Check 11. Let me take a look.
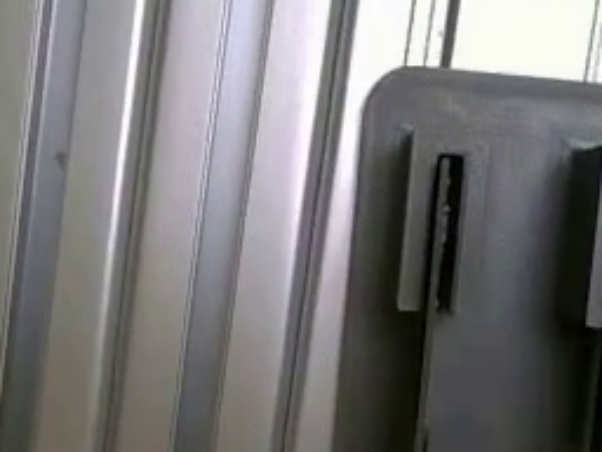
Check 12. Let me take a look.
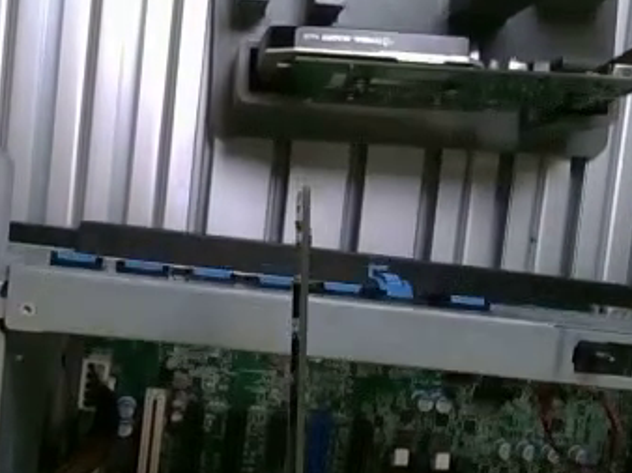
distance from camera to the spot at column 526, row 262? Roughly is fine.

approximately 16 in

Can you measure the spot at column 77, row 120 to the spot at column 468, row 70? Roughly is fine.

approximately 7 in

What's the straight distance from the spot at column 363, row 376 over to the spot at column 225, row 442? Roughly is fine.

approximately 3 in

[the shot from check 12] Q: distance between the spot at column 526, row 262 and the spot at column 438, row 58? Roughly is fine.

approximately 6 in

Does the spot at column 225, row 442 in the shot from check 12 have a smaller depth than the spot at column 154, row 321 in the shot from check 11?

no

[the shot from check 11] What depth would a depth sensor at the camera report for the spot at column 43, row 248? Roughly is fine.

approximately 8 in

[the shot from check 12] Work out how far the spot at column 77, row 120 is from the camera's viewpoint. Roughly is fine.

approximately 14 in

